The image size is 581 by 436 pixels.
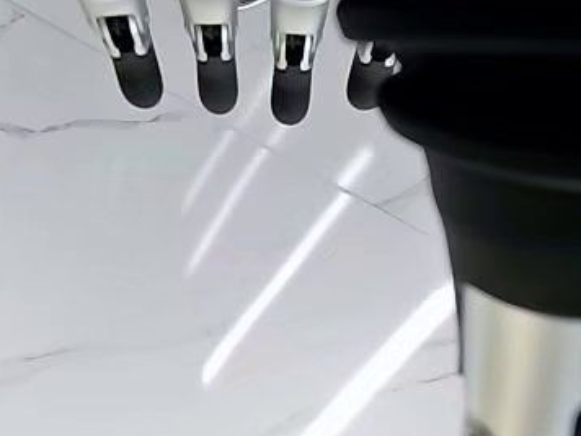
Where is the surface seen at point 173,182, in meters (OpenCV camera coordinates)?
(-0.190, -0.059, 0.825)

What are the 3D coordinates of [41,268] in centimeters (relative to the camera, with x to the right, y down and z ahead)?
(-41.8, 8.4, 86.0)

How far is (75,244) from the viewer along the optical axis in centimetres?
84.9

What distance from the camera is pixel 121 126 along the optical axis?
76.7 cm

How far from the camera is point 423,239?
3.123 ft

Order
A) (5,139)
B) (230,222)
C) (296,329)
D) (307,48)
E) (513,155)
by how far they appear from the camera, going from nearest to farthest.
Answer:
(513,155)
(307,48)
(5,139)
(230,222)
(296,329)

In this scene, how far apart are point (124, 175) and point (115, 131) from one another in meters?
0.074

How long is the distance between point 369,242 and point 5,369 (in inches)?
27.97

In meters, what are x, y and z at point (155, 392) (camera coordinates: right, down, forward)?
(-0.272, 0.351, 1.033)

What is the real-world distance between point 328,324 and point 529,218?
0.986 meters

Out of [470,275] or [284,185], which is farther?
[284,185]

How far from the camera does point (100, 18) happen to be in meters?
0.135

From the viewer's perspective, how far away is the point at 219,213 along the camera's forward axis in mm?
863

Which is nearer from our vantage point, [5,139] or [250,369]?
[5,139]

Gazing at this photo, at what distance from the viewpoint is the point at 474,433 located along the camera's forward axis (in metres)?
0.073

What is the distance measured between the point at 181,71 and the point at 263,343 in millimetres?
548

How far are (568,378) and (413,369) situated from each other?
112.8 centimetres

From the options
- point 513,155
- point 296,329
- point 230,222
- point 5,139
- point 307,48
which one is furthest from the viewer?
point 296,329

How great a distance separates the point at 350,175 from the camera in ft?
2.831

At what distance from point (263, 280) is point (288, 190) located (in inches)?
7.34

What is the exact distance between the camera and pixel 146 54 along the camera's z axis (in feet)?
0.497

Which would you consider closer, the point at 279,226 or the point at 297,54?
the point at 297,54

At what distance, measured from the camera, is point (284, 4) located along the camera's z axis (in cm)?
13.7
